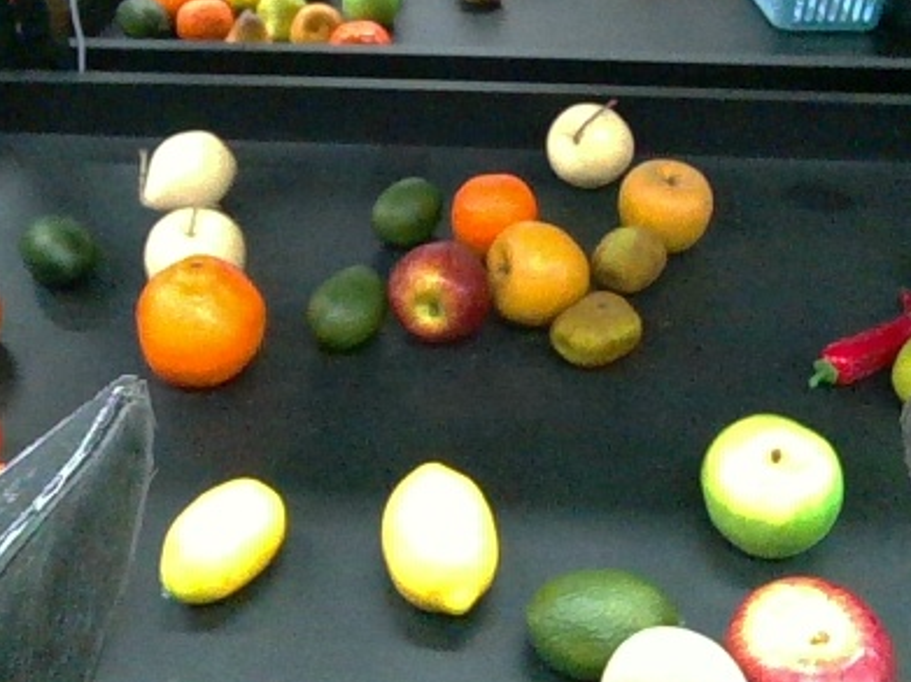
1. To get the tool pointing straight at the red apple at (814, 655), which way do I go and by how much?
Needs 17.4 cm right and 35.1 cm down to point at the red apple at (814, 655).
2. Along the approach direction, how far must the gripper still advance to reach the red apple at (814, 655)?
Around 20.8 cm forward.
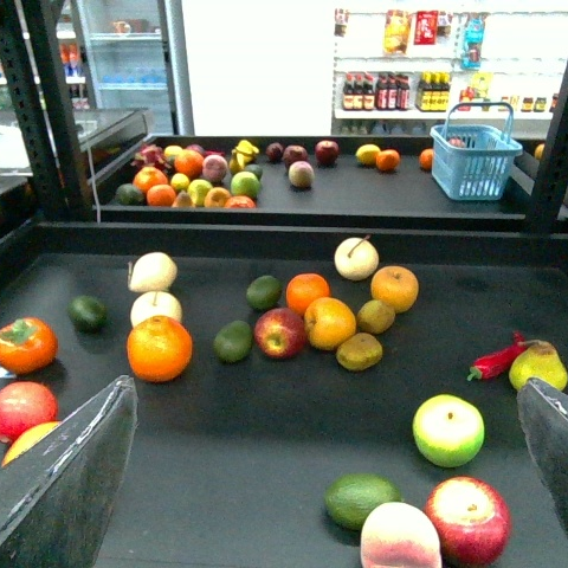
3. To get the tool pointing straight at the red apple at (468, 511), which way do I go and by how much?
Needs 17.3 cm right and 35.3 cm down to point at the red apple at (468, 511).
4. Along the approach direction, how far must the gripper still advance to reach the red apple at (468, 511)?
Around 21.5 cm forward.
